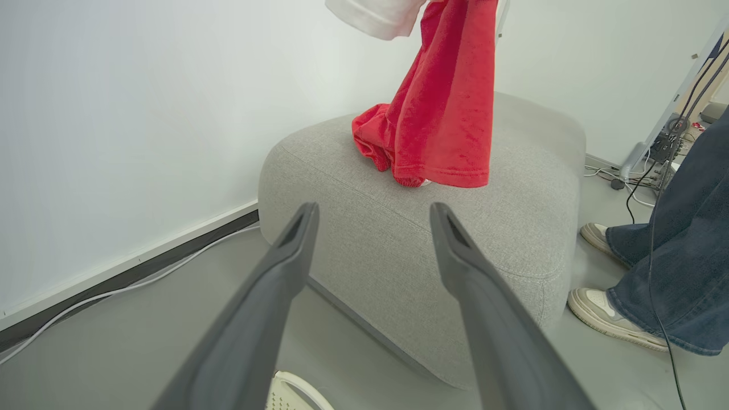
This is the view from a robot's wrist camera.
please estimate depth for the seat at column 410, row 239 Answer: Its depth is about 35.8 centimeters.
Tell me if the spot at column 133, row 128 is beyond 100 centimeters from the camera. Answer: no
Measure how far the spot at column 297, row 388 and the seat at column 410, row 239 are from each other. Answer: I get 22.5 centimeters.
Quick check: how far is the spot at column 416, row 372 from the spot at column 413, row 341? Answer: That's roughly 13.4 centimeters.
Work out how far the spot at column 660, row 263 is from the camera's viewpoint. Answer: The depth is 51.6 centimeters.
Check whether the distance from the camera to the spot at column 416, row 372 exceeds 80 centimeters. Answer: no
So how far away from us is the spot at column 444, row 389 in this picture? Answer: Roughly 45.6 centimeters from the viewpoint.
